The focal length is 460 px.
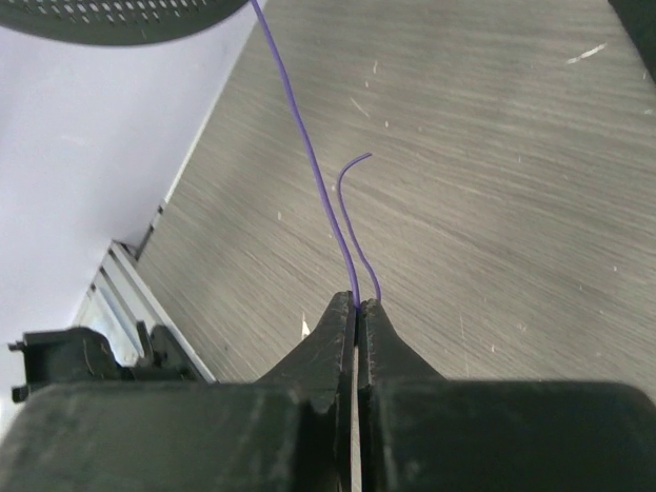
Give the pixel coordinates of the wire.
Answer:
[312,157]

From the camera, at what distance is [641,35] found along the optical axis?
0.845ft

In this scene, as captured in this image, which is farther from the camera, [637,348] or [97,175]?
[97,175]

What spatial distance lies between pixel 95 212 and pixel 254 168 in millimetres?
291

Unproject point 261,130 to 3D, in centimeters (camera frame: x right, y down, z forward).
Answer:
(-7.2, -12.9, 51.6)

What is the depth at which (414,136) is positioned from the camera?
0.369 m

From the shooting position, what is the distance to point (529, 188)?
0.956 ft

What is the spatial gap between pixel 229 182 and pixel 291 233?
13.6 centimetres

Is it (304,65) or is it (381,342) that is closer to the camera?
(381,342)

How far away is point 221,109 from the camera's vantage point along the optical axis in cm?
58.9

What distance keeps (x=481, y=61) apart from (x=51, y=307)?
65.6 centimetres

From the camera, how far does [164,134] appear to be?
26.47 inches

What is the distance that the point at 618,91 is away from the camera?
26.8 cm

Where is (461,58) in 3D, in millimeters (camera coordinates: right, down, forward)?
(107, -150, 356)

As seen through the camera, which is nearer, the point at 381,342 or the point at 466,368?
the point at 381,342

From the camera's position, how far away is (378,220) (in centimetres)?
37.1

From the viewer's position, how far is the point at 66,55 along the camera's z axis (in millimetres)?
568

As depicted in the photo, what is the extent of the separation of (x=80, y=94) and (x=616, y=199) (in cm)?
60.6
